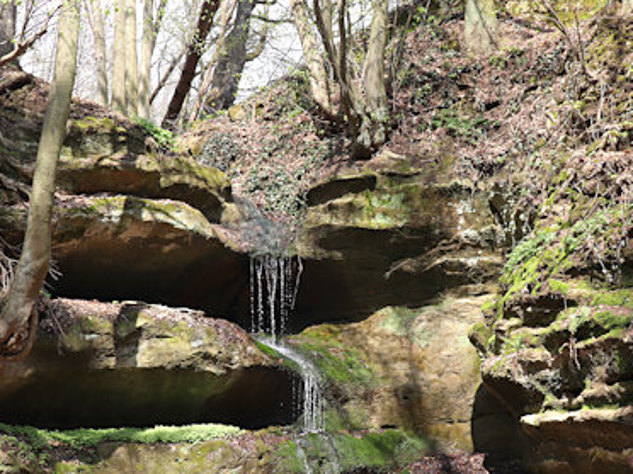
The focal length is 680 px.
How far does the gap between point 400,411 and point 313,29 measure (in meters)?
7.66

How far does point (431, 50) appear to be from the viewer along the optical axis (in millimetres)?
13325

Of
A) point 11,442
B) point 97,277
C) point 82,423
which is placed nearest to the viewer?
point 11,442

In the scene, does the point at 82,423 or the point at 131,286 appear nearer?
the point at 82,423

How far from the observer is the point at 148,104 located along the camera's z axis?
1533 centimetres

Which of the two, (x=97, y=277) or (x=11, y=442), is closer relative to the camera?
(x=11, y=442)

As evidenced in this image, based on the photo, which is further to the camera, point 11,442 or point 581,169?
point 581,169

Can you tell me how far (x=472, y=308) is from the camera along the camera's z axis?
9.78 meters

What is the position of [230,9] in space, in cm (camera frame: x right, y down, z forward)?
(-198, -531, 1632)

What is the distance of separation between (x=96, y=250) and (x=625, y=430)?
6.31 m

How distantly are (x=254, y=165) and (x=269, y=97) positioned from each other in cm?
253

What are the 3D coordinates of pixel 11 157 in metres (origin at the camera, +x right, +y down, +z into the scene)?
(-3.72, -0.97, 8.64)

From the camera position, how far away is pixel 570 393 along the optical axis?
675 centimetres

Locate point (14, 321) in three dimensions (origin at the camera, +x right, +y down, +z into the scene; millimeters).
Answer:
(-2789, 794, 6486)

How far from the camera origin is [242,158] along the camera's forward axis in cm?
1328

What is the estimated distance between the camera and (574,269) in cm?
721

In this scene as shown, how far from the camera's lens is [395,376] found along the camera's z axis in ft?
31.8

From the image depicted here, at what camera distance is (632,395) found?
6.07 metres

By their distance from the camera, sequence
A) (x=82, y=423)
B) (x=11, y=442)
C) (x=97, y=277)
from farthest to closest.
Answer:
(x=97, y=277), (x=82, y=423), (x=11, y=442)

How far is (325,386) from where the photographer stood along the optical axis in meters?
9.27

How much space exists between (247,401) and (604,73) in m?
6.42

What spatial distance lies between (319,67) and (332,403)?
630 centimetres

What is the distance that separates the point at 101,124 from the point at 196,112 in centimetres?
737
